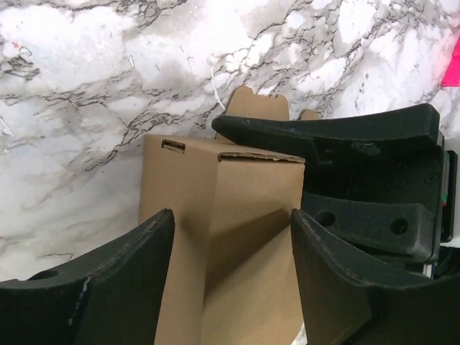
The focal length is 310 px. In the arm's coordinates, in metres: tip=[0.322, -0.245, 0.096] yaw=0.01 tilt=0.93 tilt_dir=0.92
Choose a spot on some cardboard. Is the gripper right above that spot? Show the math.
Cardboard: pixel (227, 185)
Going straight down, the gripper lands at: (231, 215)
Gap right in the picture: about -0.012 m
Gap up in the picture: about 0.019 m
Picture right, in the arm's axes = (cos(yaw), sin(yaw)) = (cos(0.01), sin(0.01)) = (1.000, 0.010)
Picture up, in the arm's axes = (-sin(yaw), cos(yaw)) = (-0.010, 1.000)
Move = gap right * picture right + gap up * picture up = -0.012 * (1.000, 0.010) + 0.019 * (-0.010, 1.000) = (-0.012, 0.019) m
Target = tip + move = (0.322, -0.245) + (-0.012, 0.019) = (0.310, -0.226) m
Length of the move = sqrt((-0.012)^2 + 0.019^2) = 0.022 m
Lined up (within 0.02 m)? 0.022 >= 0.02, so no
